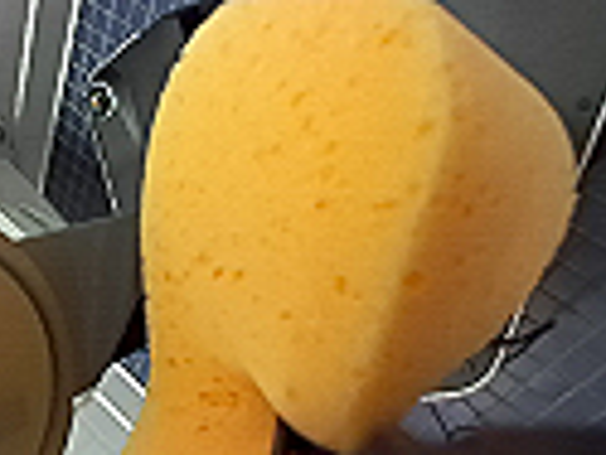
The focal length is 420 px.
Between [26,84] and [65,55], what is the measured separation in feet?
0.39

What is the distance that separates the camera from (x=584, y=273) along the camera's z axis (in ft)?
2.24

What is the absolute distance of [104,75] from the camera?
0.61 meters

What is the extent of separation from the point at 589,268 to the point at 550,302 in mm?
74

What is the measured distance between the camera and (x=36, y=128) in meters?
1.03

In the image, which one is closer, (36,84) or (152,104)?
(152,104)

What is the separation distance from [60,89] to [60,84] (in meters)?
0.01

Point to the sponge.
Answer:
(351, 220)

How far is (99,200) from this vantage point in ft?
3.59

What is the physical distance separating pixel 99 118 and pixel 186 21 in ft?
0.68

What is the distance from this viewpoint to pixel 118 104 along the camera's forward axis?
0.61m

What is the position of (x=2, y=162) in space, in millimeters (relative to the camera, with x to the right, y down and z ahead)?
(-741, -163, 961)

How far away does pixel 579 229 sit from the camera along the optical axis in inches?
26.15

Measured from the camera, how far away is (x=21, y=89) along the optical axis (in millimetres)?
937

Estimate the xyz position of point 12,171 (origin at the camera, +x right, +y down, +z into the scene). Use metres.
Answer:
(-0.709, -0.137, 0.954)

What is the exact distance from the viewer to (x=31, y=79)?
94.0 centimetres
